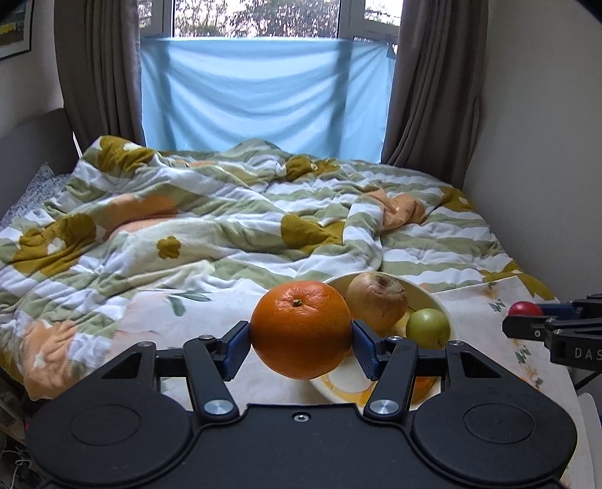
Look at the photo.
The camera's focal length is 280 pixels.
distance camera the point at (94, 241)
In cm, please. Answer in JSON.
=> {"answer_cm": 68.8}
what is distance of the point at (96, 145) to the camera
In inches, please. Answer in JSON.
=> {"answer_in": 30.4}
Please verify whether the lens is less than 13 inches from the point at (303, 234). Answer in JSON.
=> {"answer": false}
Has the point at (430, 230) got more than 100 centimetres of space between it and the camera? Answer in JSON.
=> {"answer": false}
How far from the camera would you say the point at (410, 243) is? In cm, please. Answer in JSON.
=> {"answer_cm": 79.3}
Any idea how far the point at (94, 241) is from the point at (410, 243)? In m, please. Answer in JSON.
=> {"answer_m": 0.964}
